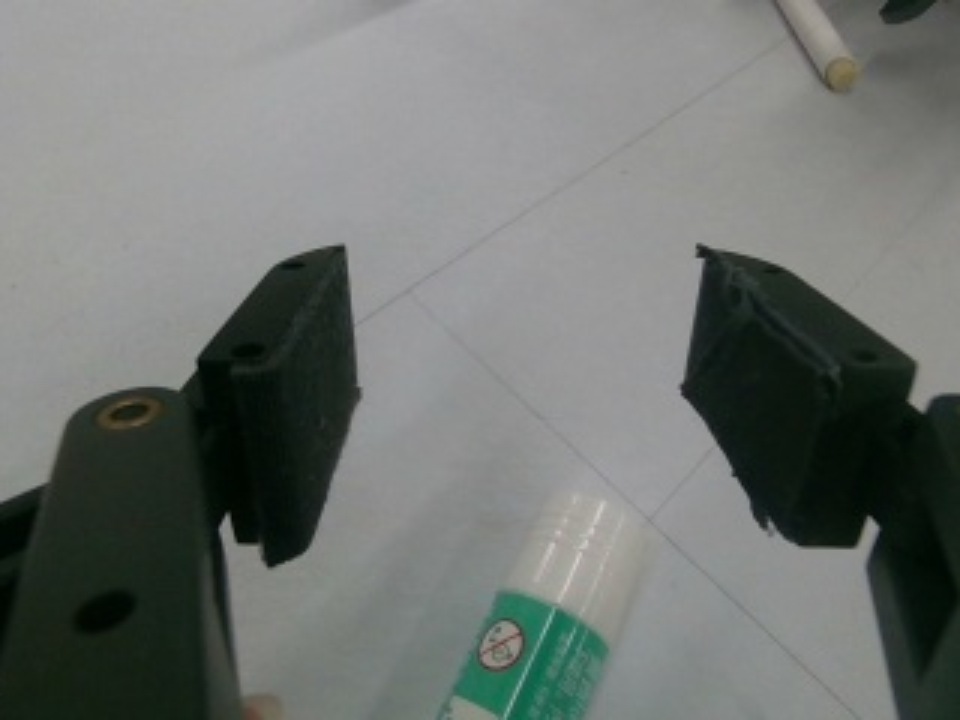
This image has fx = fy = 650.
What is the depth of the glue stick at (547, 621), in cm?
12.5
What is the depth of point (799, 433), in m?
0.083
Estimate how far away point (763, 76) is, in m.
0.272
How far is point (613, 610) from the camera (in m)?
0.130
